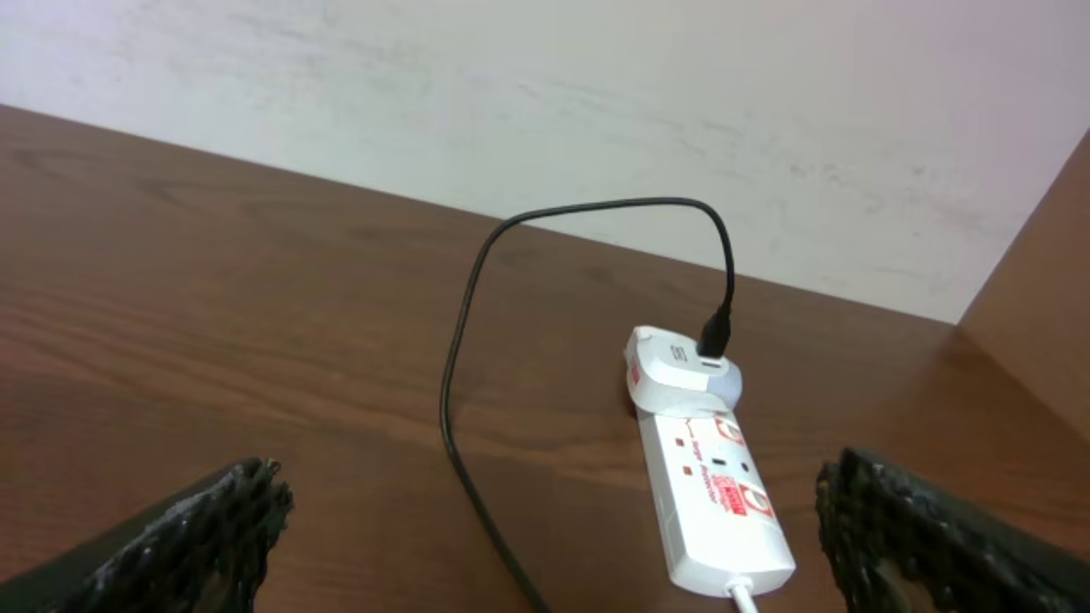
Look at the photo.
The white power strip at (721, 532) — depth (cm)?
Depth: 28.3 cm.
